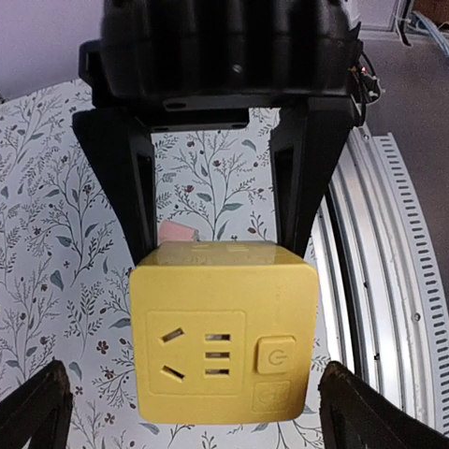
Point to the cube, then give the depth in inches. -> 220,337, 4 inches
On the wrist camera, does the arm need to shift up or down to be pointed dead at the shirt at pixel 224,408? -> I'd need a view that shows the shirt, and this one doesn't.
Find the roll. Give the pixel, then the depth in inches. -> I can't spot any roll.
